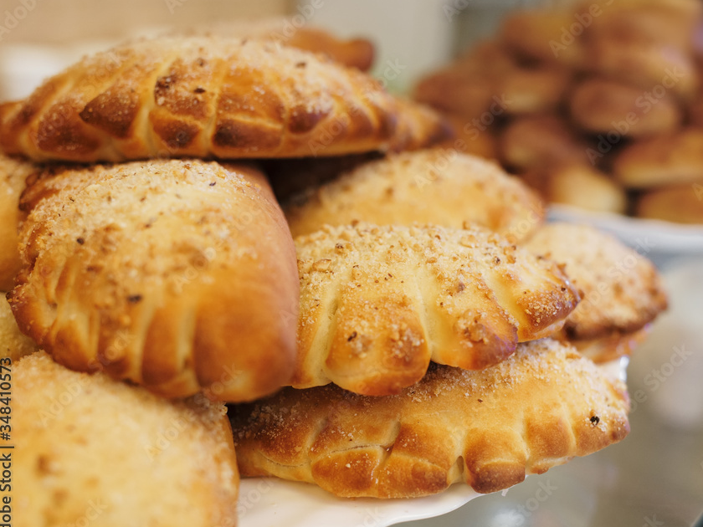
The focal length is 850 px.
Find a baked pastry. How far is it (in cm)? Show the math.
Position in the image: (438, 427)
Edge pixels: (238, 453), (626, 403)
Apparent size = √((626 - 238)² + (453 - 403)²) = 391 px
Real size ≈ 11.5 cm
Distance from the camera = focal length × real size / apparent size = 850 × 11.5 / 391 = 25.0 cm
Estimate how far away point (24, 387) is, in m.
0.223
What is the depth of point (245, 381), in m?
0.211
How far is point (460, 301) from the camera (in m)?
0.243
